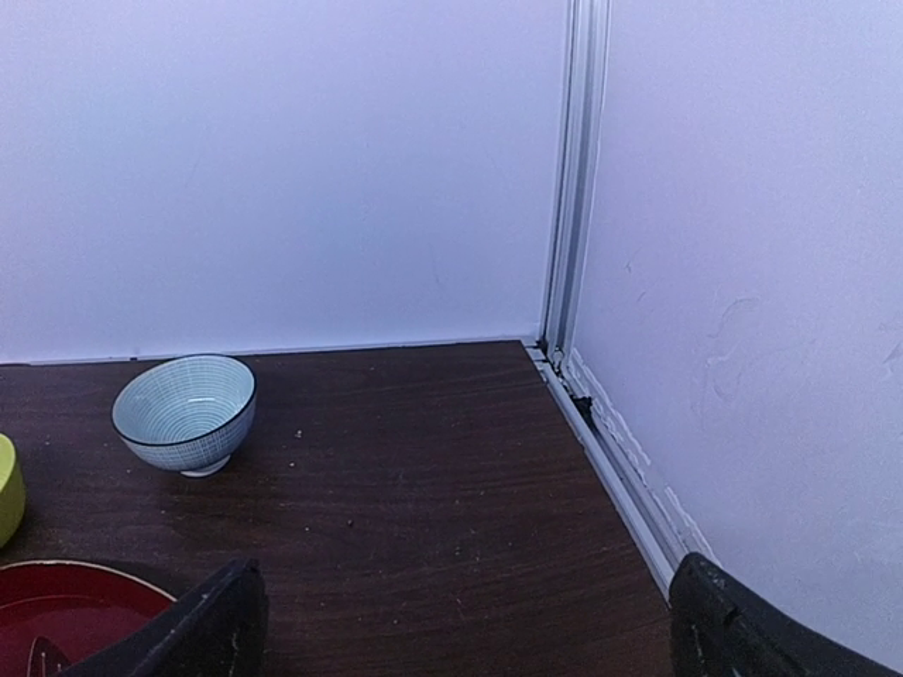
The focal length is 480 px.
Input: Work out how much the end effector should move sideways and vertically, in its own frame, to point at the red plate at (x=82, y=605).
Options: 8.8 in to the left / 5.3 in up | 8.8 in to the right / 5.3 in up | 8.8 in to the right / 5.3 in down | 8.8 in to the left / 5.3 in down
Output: 8.8 in to the left / 5.3 in down
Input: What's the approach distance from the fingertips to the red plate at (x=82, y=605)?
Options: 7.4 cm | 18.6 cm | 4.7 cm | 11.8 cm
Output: 4.7 cm
